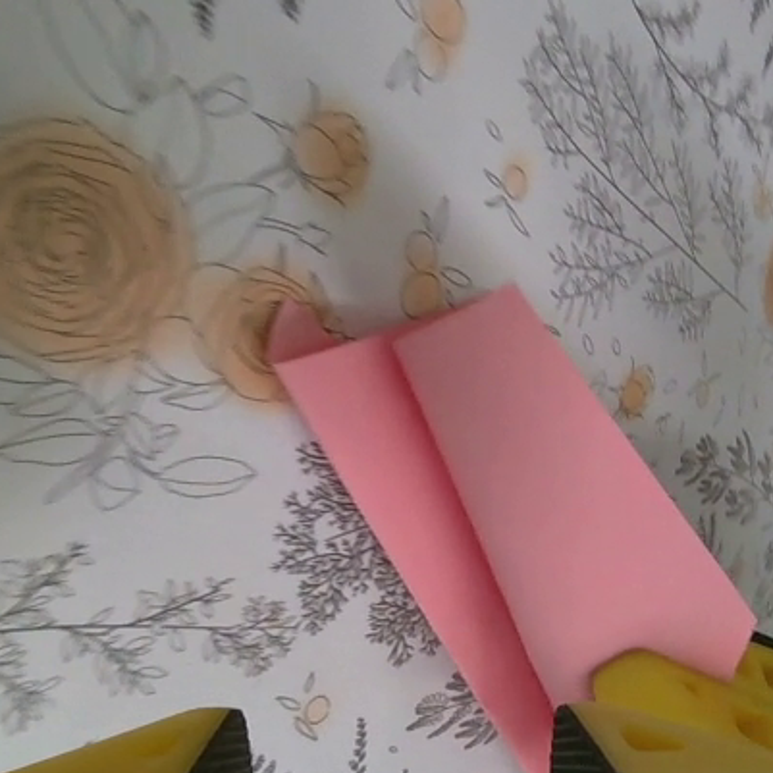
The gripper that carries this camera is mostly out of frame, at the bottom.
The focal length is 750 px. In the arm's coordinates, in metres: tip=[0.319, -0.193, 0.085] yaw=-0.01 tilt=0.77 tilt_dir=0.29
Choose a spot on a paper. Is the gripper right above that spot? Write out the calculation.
Paper: pixel (531, 534)
Where the gripper would land: (146, 580)
Gap right in the picture ≈ 0.074 m
Gap up in the picture ≈ -0.001 m
Picture right, in the arm's axes = (cos(yaw), sin(yaw)) = (cos(-0.01), sin(-0.01)) = (1.000, -0.010)
Picture up, in the arm's axes = (-sin(yaw), cos(yaw)) = (0.010, 1.000)
Move = gap right × picture right + gap up × picture up = 0.074 × (1.000, -0.010) + (-0.001) × (0.010, 1.000) = (0.074, -0.002) m
New position = tip + move = (0.319, -0.193) + (0.074, -0.002) = (0.393, -0.195) m
Distance to move = √(0.074² + (-0.002)²) = 0.074 m
Lined up (within 0.02 m)? 0.074 ≥ 0.02, so no
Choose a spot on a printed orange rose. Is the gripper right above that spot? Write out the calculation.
Printed orange rose: pixel (74, 255)
Where the gripper would land: (146, 580)
Gap right in the picture ≈ -0.008 m
Gap up in the picture ≈ 0.060 m
Picture right, in the arm's axes = (cos(yaw), sin(yaw)) = (cos(-0.01), sin(-0.01)) = (1.000, -0.010)
Picture up, in the arm's axes = (-sin(yaw), cos(yaw)) = (0.010, 1.000)
Move = gap right × picture right + gap up × picture up = -0.008 × (1.000, -0.010) + 0.060 × (0.010, 1.000) = (-0.007, 0.060) m
New position = tip + move = (0.319, -0.193) + (-0.007, 0.060) = (0.312, -0.133) m
Distance to move = √((-0.007)² + 0.060²) = 0.060 m
Lined up (within 0.02 m)? 0.060 ≥ 0.02, so no
